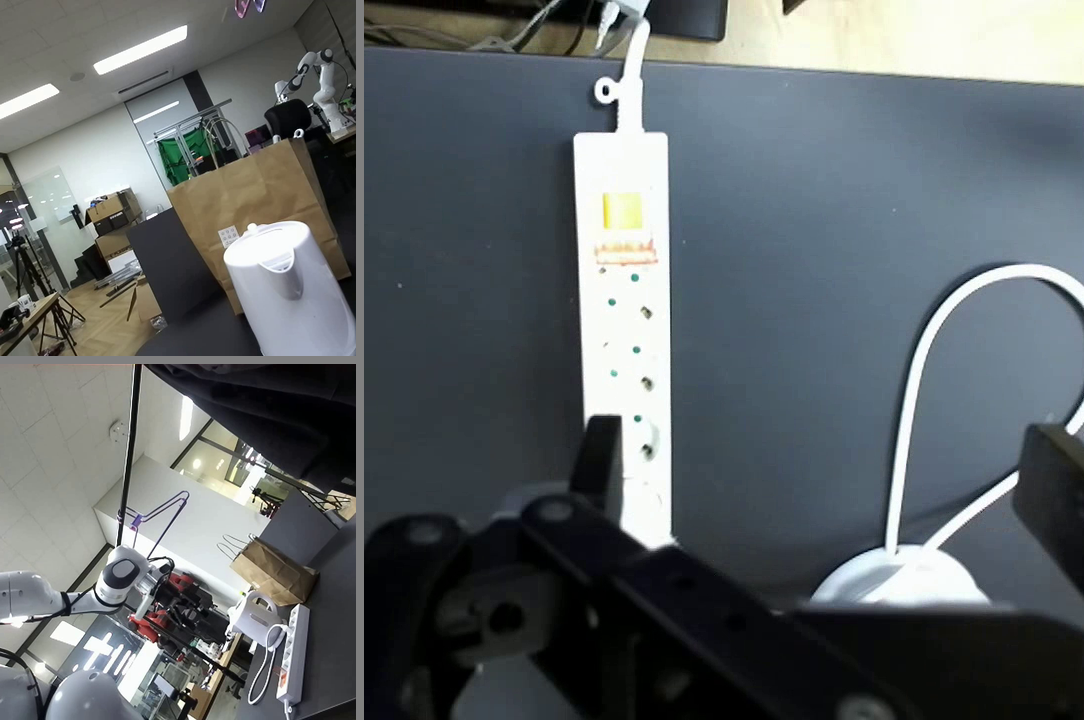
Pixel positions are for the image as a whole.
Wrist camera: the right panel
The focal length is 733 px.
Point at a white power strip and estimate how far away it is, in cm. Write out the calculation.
Location: (627, 339)
Endpoints: (578, 286), (670, 284)
Size in the image = sqrt((670 - 578)**2 + (286 - 284)**2) = 92 px
Real size ~ 5.2 cm
Depth = focal length * real size / size in the image = 733 * 5.2 / 92 = 41.4 cm
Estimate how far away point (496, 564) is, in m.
0.111
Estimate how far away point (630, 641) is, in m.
0.093
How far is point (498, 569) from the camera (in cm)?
11.1
